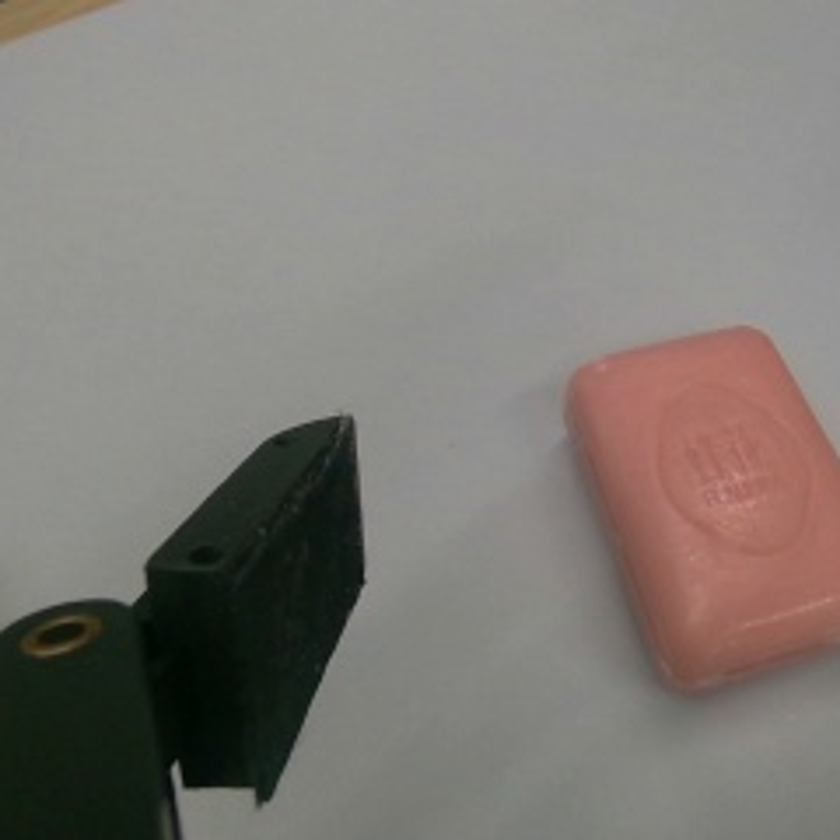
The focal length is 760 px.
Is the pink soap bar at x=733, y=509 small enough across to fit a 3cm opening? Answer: No
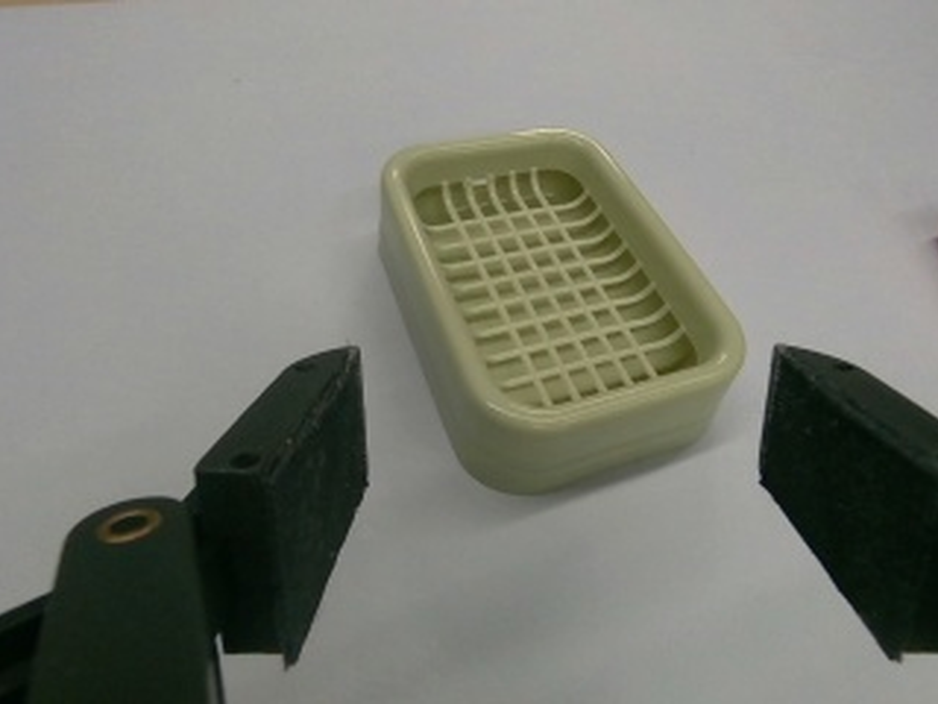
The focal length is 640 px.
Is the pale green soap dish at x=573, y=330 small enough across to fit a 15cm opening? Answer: Yes
